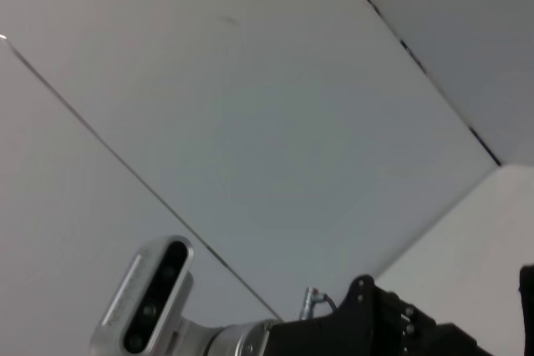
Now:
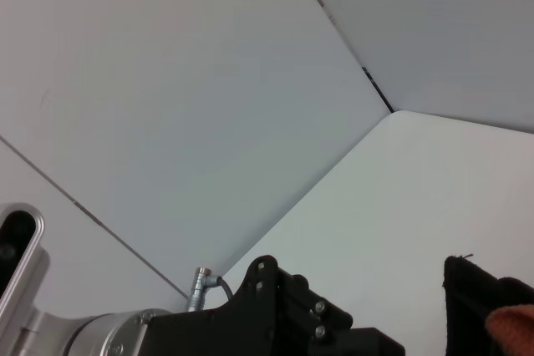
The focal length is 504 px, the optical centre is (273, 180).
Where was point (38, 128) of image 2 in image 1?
[180, 180]
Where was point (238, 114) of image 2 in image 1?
[347, 168]
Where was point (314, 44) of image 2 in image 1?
[419, 104]
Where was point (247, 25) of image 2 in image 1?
[356, 90]
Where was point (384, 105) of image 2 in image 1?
[492, 160]
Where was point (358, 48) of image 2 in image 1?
[462, 107]
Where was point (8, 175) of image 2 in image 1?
[154, 219]
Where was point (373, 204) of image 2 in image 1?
[480, 252]
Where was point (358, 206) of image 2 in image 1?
[465, 255]
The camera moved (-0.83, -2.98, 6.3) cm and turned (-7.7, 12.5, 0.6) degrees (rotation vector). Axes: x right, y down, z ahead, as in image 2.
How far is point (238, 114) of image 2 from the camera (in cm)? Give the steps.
In image 1: (347, 168)
Lens distortion: small
With the camera's turn undone = (347, 168) rotated by (7.7, -12.5, -0.6) degrees = (236, 99)
Parallax in y = 99 - 114 = -15 px
Pixels from centre = 99 - 180 = -81 px
Depth = (focal length * move down - pixels from centre * move ahead) / parallax = (504 * (-2.98) - (-81) * 6.3) / (-15) = (-1501.92 - (-510.3)) / (-15) = -991.62 / (-15) = 66.1 cm
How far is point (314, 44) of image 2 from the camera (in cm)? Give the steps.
In image 1: (419, 104)
Lens distortion: small
With the camera's turn undone = (419, 104) rotated by (7.7, -12.5, -0.6) degrees = (306, 36)
Parallax in x = 306 - 314 = -8 px, too small to triangulate
Depth: about 68.9 cm
